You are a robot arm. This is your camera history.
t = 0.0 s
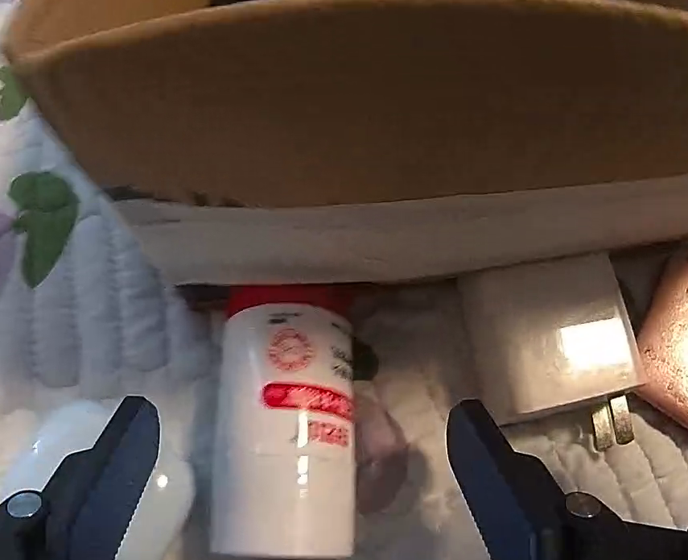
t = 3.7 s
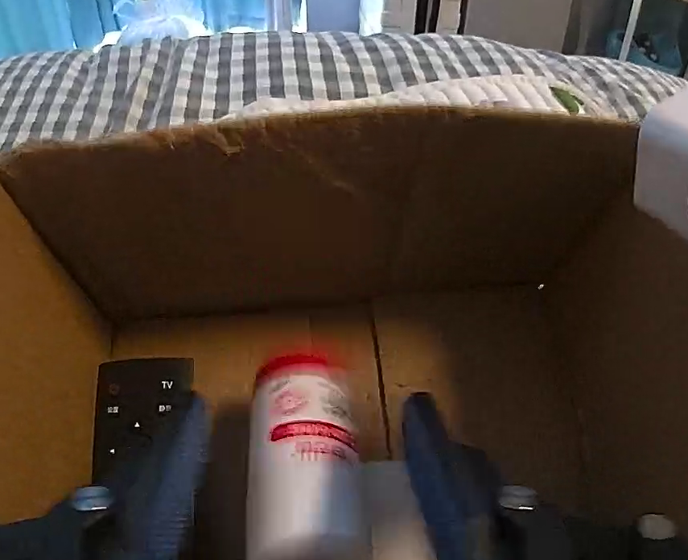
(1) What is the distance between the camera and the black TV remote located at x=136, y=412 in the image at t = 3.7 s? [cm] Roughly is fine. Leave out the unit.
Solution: 17
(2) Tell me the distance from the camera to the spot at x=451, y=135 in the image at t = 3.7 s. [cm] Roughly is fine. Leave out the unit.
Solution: 14
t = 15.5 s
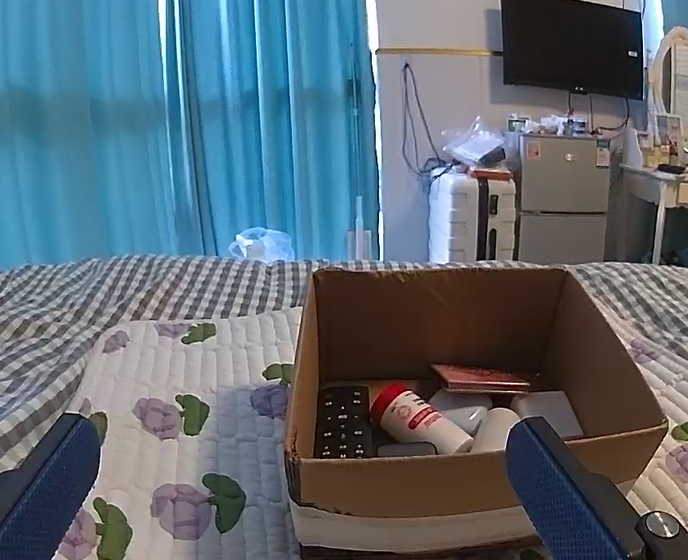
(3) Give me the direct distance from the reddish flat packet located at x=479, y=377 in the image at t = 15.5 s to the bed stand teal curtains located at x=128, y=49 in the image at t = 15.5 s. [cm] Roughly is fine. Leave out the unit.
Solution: 176
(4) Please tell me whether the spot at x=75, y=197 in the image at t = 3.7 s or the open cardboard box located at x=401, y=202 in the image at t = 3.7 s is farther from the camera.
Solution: open cardboard box located at x=401, y=202 in the image at t = 3.7 s
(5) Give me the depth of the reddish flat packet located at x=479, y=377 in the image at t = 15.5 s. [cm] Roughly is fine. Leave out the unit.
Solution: 38
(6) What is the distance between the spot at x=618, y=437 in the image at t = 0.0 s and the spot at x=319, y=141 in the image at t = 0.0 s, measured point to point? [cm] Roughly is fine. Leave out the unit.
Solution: 13
